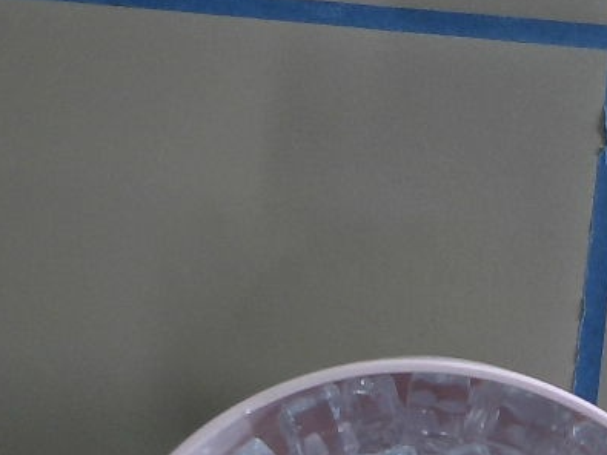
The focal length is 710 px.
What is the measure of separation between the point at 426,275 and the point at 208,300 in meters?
0.094

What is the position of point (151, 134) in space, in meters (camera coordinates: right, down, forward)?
(-0.065, -0.040, 0.314)

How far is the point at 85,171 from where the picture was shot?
321 mm

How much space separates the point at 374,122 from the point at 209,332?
4.49 inches

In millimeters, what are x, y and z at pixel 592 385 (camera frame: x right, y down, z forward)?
(117, 64, 283)

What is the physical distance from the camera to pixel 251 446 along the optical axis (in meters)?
0.261

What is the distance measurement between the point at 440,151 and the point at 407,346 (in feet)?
0.271

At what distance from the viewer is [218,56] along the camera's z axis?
0.307m

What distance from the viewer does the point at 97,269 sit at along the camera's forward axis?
322mm

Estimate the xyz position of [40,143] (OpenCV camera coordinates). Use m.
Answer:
(-0.115, -0.037, 0.324)

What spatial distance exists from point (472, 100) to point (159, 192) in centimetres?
14.0

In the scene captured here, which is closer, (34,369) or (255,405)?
(255,405)

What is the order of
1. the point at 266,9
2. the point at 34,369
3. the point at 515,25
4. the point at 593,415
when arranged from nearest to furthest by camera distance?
the point at 593,415, the point at 515,25, the point at 266,9, the point at 34,369

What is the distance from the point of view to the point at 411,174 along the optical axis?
0.293m

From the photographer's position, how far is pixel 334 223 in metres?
0.301

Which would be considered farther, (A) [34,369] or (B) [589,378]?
(A) [34,369]

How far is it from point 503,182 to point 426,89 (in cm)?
5.0

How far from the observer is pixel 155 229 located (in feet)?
1.037

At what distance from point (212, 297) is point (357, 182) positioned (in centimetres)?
7.9

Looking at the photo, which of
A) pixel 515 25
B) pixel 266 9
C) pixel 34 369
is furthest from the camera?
pixel 34 369

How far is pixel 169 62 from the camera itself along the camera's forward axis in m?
0.311

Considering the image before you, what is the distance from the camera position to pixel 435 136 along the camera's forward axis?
0.953ft

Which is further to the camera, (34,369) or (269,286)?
(34,369)
